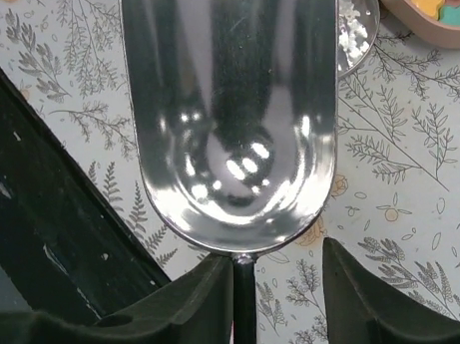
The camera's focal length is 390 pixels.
> How much distance separates the camera from the shiny metal scoop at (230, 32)?
about 0.111 meters
> Gripper needs to go left or right to reach the shiny metal scoop?
left
